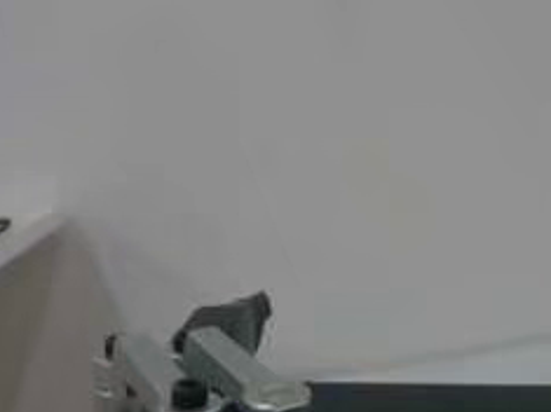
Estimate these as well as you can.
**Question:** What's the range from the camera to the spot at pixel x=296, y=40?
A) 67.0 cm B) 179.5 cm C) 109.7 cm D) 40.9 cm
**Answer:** A

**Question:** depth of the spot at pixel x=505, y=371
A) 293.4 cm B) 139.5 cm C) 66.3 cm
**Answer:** C

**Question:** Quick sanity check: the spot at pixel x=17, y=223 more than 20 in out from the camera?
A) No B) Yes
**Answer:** B

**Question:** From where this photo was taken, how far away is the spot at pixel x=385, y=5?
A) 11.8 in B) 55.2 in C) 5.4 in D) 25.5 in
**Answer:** D

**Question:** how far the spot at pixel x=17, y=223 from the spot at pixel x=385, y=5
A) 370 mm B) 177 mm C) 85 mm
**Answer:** A

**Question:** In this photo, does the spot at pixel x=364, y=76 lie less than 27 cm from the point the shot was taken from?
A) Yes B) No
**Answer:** B

